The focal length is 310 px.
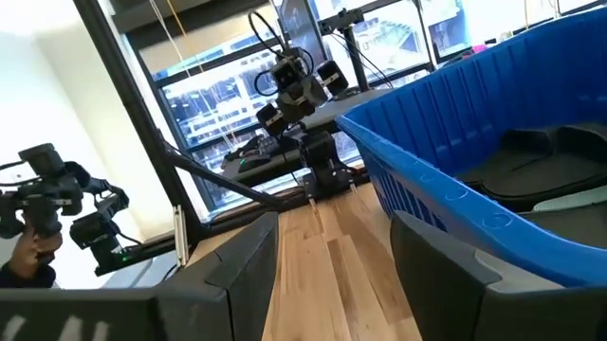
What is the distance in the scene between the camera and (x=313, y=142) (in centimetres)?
75.1

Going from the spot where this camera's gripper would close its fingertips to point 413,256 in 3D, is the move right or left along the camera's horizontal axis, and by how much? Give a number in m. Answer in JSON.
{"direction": "right", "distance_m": 0.020}

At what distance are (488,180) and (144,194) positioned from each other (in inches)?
135.32

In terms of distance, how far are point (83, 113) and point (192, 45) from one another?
1311 mm

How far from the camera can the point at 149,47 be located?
343.1 cm

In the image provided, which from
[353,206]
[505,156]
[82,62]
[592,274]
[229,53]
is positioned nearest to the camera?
[592,274]

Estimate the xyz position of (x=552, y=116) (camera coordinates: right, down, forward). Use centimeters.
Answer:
(49.0, -11.1, 60.1)

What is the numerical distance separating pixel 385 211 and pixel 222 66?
3357mm

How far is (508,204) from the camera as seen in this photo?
422 millimetres

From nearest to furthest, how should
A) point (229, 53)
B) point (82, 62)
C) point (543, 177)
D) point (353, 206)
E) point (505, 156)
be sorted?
point (543, 177)
point (505, 156)
point (353, 206)
point (82, 62)
point (229, 53)

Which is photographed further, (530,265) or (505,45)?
(505,45)

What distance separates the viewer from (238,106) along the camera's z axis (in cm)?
360.2

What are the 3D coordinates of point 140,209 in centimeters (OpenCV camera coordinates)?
(-177.7, 40.9, 328.9)

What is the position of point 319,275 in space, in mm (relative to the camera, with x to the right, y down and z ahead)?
(22, 166, 491)

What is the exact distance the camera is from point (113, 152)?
123.66 inches

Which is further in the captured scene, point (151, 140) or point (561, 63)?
point (151, 140)

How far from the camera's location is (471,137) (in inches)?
23.84

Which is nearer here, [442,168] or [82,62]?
[442,168]

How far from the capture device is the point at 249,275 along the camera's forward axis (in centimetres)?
7.0

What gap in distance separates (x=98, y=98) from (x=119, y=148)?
51.2 centimetres

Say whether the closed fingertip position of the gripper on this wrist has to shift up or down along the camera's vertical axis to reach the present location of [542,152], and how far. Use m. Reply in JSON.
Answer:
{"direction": "up", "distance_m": 0.049}

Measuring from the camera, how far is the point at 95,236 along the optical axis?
814 mm

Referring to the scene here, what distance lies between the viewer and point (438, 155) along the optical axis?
0.611m

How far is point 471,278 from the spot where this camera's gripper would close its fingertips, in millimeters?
53

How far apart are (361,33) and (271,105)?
3.192 m

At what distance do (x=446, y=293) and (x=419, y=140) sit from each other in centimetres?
57.7

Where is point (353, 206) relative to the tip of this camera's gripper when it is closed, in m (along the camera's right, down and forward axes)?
(0.097, 0.058, 0.577)
